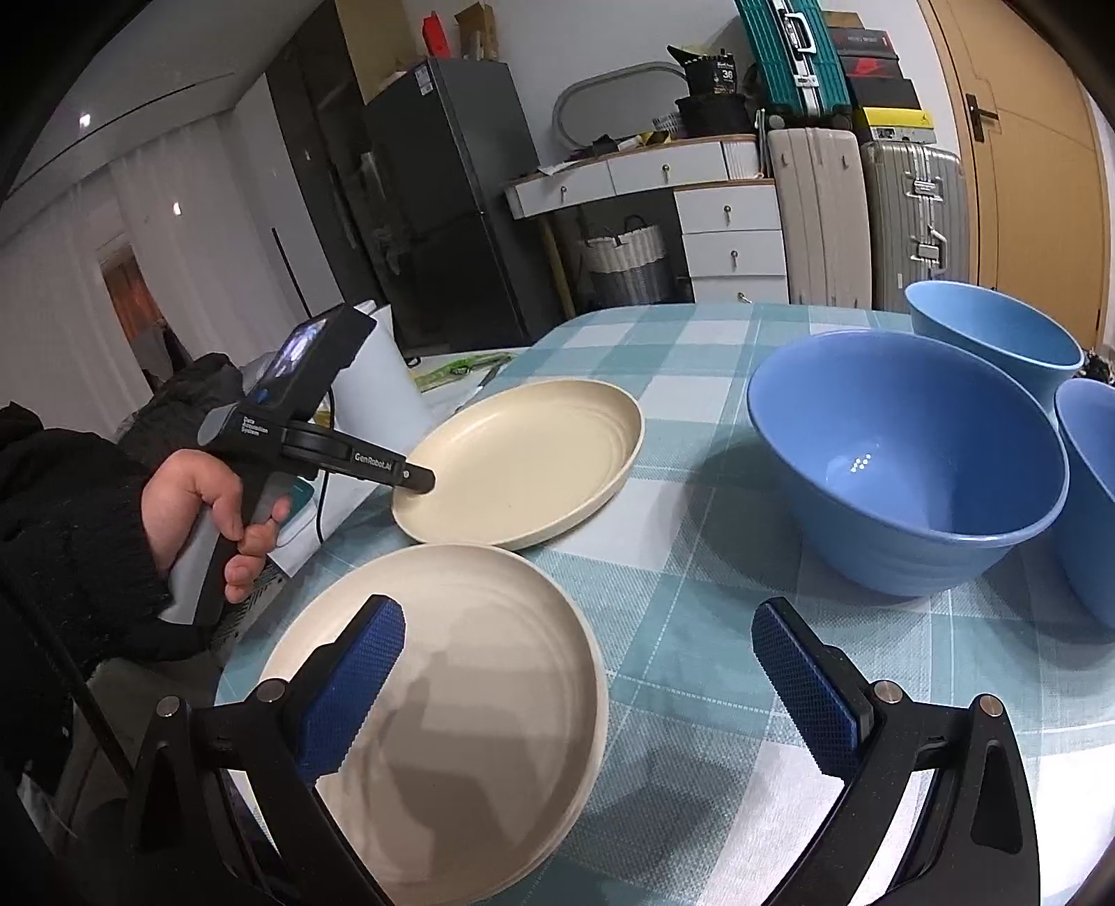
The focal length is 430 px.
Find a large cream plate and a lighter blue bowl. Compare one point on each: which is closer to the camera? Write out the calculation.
Large cream plate: pixel (536, 457), depth ≈ 33.4 cm
Lighter blue bowl: pixel (919, 461), depth ≈ 20.2 cm
Comparison: 20.2 < 33.4
Closer: lighter blue bowl
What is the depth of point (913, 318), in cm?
22.8
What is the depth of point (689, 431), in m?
0.32
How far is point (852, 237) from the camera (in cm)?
96.7
